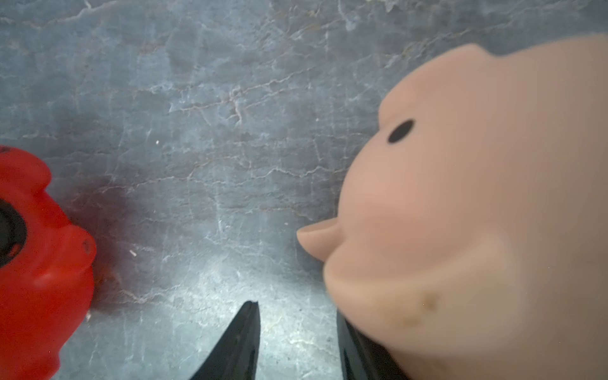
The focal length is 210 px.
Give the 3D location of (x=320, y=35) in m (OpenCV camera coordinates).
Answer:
(0.014, -0.090, 0.133)

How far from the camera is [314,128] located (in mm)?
133

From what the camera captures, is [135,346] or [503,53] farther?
[135,346]

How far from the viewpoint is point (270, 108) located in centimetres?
13.6

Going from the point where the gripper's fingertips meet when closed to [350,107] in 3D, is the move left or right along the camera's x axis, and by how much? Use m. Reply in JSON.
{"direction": "right", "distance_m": 0.032}

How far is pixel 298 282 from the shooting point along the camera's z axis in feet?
0.433

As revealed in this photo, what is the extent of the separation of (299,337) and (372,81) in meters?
0.153

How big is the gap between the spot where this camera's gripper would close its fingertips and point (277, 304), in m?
0.044

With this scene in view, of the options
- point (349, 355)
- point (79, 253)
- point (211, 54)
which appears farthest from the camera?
point (211, 54)

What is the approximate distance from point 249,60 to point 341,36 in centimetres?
6.0

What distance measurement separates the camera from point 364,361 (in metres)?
0.065

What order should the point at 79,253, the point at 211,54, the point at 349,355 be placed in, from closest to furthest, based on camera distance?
the point at 349,355, the point at 79,253, the point at 211,54

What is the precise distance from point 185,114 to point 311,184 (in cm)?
9.5

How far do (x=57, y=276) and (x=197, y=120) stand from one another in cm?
10.4

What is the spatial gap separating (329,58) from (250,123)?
62 millimetres

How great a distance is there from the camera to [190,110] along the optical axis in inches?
5.57

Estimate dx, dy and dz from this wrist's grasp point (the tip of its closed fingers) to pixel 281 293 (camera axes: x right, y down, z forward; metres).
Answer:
(-0.011, 0.010, 0.038)

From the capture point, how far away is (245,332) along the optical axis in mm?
75

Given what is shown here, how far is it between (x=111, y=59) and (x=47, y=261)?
0.126 metres

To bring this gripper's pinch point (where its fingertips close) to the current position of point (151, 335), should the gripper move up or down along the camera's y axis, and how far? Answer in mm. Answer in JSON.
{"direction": "down", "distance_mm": 41}

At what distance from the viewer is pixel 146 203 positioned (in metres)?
0.144

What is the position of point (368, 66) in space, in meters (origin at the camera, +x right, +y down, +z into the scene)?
(0.043, -0.070, 0.130)

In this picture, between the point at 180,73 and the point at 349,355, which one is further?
the point at 180,73

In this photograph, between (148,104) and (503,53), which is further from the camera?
(148,104)

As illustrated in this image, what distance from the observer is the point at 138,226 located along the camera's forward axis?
0.473ft

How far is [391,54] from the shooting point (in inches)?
5.04

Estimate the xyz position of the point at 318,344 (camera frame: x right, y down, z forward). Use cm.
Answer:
(1.3, 8.9, 13.0)
